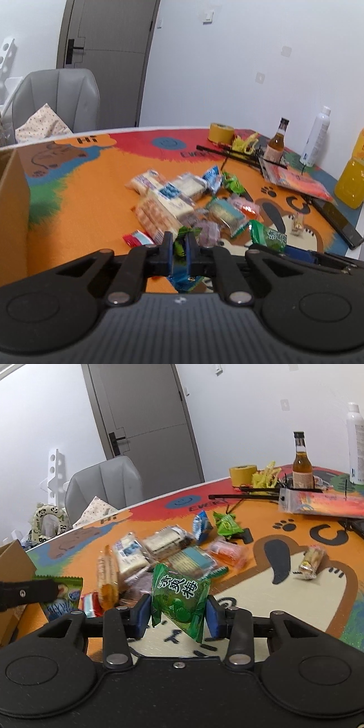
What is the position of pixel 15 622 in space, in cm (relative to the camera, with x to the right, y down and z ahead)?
(-26.5, 12.1, 23.9)

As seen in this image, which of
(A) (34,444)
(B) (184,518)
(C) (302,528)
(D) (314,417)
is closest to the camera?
(C) (302,528)

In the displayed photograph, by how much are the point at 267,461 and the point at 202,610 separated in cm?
109.5

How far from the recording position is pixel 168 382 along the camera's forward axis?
159.6cm

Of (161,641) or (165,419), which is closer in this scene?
(161,641)

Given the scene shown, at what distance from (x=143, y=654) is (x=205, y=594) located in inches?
3.91

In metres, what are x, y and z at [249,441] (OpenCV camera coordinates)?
(0.399, -0.610, 1.079)

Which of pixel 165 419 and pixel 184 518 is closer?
pixel 184 518

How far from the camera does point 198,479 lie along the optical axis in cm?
211.6

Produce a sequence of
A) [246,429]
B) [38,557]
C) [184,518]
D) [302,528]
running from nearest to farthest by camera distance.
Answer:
[302,528] < [184,518] < [38,557] < [246,429]

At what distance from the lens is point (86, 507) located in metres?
1.106

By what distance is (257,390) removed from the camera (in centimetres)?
78.7

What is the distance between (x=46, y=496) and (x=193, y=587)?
2.158 meters

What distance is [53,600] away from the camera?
0.152 meters

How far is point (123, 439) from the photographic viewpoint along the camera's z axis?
1.752m

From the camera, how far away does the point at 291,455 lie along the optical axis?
2.632 ft

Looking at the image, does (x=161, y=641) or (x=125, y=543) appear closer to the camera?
(x=161, y=641)

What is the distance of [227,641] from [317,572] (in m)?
0.139

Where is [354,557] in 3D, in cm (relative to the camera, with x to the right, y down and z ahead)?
(23.0, 1.5, 21.0)

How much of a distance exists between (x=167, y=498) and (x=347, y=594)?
1.732 feet

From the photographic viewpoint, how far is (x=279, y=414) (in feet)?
2.428

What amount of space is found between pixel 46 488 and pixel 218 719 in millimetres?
2119

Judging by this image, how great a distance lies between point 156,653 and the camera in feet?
0.589
